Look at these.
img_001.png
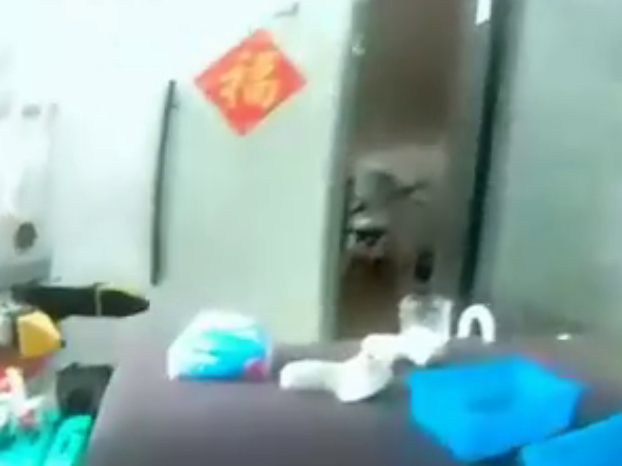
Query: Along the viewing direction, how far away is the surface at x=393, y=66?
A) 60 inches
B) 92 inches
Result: A
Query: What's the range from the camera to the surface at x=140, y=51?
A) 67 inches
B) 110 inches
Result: A
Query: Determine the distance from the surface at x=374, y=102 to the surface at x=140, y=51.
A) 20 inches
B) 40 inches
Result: B
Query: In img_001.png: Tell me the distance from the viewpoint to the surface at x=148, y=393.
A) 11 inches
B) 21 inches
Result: B
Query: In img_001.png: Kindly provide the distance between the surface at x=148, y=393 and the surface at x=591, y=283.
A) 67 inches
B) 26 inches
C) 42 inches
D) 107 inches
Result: B
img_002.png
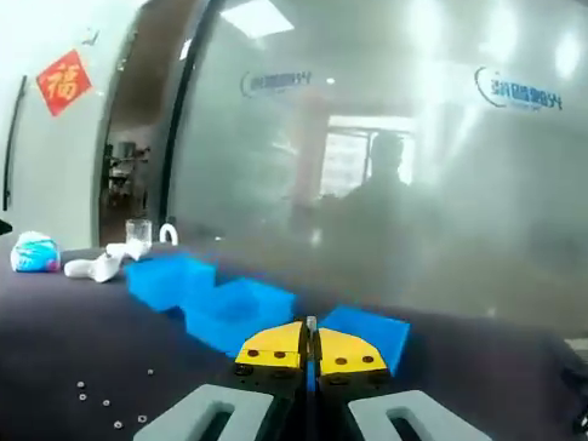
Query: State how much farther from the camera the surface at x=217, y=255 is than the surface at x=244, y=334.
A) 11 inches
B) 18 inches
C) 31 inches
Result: B
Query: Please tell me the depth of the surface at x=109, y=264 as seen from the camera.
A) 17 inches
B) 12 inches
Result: A
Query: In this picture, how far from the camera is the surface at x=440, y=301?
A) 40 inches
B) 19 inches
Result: B
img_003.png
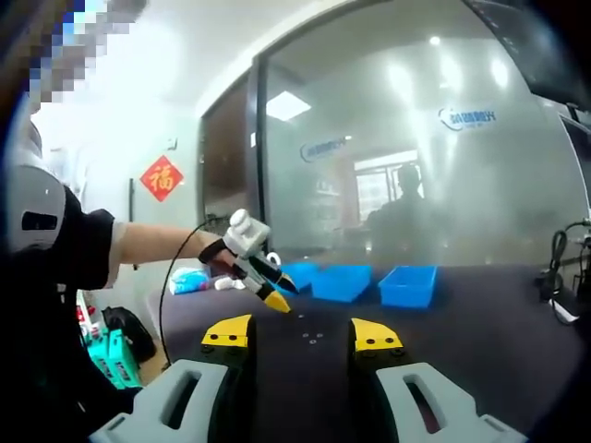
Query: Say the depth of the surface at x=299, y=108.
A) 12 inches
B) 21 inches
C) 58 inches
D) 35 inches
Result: D
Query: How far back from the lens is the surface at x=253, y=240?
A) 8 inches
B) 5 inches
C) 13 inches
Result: C
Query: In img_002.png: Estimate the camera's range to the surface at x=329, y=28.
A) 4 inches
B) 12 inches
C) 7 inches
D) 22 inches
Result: D
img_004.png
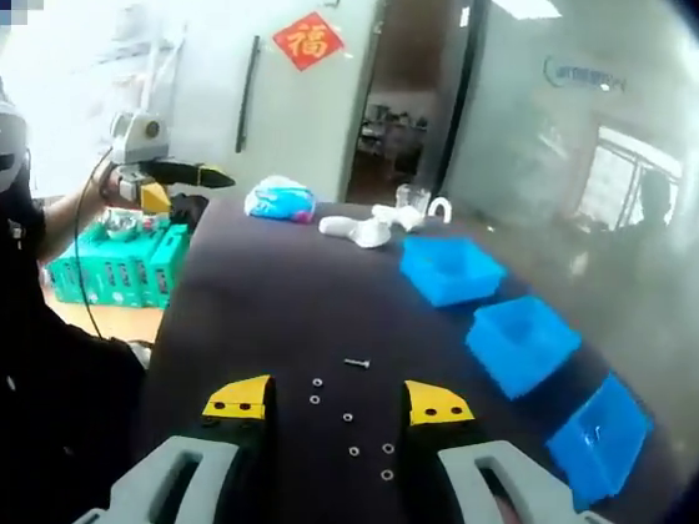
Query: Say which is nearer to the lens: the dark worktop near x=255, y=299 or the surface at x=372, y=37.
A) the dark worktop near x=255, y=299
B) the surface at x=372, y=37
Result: A
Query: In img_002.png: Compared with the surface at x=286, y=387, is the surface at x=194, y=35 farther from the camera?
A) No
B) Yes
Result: B
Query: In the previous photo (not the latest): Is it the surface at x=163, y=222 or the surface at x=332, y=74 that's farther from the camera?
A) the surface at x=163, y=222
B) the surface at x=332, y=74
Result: A
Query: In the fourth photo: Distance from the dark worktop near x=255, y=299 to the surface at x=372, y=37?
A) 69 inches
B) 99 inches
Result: A
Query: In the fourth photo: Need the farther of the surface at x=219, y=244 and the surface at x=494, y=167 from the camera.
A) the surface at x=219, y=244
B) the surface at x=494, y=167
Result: B
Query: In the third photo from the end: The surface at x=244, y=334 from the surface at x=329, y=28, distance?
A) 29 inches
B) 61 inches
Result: A
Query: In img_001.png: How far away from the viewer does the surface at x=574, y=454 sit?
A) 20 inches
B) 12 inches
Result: B
